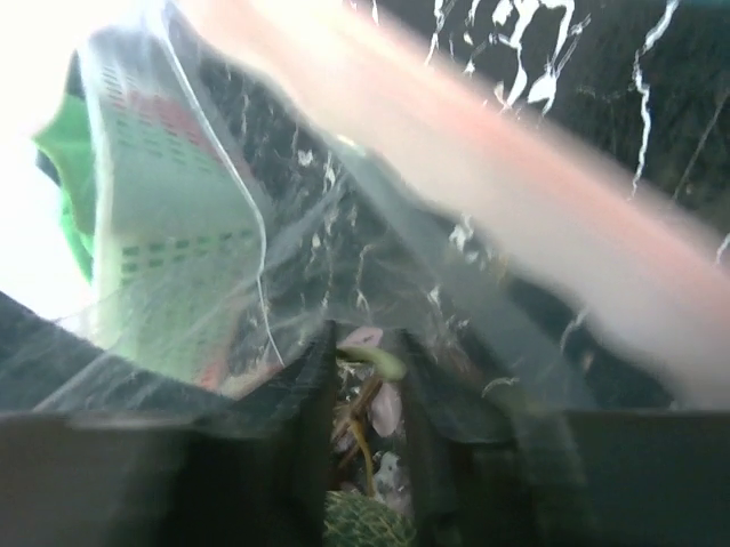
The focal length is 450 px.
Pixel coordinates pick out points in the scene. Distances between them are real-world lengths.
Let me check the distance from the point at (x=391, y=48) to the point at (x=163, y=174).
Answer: ~131 millimetres.
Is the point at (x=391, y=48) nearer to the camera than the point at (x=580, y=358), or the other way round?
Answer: The point at (x=580, y=358).
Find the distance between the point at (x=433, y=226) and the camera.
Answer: ~177 millimetres.
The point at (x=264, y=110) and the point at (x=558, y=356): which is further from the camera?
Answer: The point at (x=264, y=110).
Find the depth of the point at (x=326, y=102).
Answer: ~242 millimetres.
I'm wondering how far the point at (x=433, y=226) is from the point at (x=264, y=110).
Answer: ~188 millimetres.
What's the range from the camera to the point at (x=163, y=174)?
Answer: ~234 millimetres.
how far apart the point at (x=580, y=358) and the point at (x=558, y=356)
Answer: ~7 millimetres.
